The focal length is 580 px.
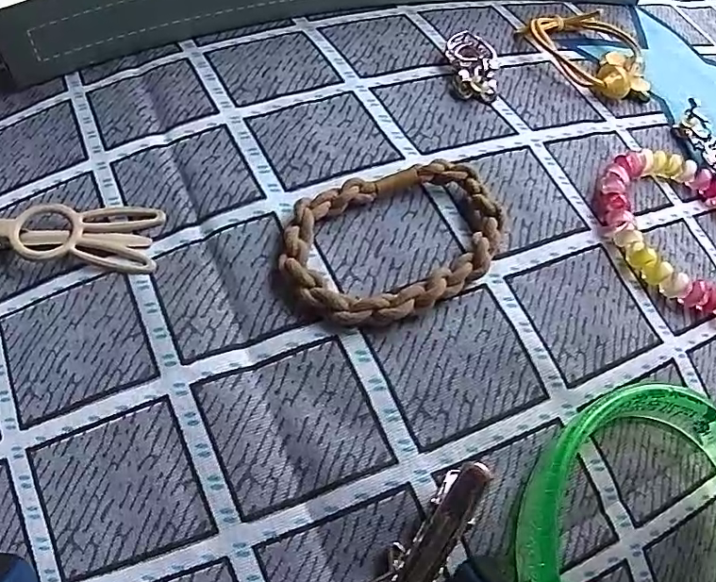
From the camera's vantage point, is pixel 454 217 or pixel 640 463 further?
pixel 454 217

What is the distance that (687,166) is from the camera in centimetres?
18.2

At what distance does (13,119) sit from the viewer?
173mm

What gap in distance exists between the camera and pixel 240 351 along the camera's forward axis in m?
0.136

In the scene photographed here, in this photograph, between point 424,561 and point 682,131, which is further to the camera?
point 682,131

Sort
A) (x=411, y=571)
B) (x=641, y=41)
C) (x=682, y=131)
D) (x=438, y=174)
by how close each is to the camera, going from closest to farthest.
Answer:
(x=411, y=571) → (x=438, y=174) → (x=682, y=131) → (x=641, y=41)

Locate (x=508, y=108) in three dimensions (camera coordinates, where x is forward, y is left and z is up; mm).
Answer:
(191, -53, 64)

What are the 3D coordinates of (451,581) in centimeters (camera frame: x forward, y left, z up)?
(10.8, -2.1, -5.8)

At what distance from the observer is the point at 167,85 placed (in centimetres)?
18.1

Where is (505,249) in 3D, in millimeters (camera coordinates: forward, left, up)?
(159, -41, 12)

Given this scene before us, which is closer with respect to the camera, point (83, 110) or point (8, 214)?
point (8, 214)

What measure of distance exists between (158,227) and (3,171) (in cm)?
6.2

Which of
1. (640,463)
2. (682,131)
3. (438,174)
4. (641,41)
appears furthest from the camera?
(641,41)

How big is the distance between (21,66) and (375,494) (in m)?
0.181

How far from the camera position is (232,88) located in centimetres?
18.2

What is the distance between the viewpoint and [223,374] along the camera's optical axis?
131 millimetres

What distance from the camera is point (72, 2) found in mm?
160

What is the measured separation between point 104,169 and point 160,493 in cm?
9.9

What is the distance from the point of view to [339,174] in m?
0.165

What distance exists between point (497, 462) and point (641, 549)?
44 mm

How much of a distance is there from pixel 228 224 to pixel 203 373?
0.043m

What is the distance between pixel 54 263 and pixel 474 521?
126 mm

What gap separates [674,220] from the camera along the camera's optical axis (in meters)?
0.177
